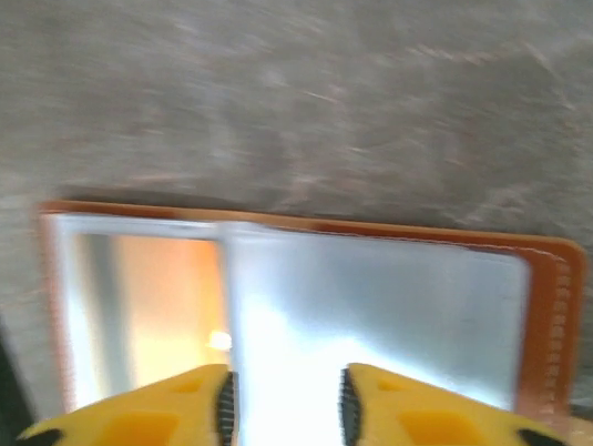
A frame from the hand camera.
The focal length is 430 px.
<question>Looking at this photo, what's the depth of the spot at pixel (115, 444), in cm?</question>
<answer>About 6.6 centimetres.</answer>
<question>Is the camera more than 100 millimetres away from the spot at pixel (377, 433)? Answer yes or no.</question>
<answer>No.</answer>
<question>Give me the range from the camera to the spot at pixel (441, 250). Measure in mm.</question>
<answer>About 95 millimetres.</answer>
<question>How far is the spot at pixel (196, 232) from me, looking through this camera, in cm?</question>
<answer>About 11.7 centimetres.</answer>
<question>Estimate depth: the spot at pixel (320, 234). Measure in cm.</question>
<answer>About 10.5 centimetres.</answer>
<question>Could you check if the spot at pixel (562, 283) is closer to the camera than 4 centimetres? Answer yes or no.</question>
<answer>No.</answer>
